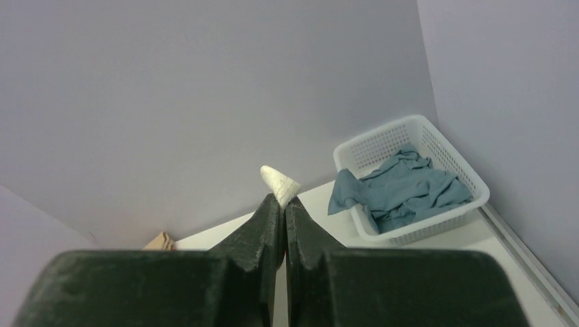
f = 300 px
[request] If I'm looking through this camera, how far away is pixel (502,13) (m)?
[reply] 0.417 m.
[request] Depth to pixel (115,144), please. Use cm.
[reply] 78.5 cm.
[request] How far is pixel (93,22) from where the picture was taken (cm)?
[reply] 61.3 cm.
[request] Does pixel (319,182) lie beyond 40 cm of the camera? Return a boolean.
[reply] True
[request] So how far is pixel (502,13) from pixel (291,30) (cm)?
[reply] 39.3 cm.
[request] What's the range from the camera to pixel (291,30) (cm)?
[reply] 66.1 cm.
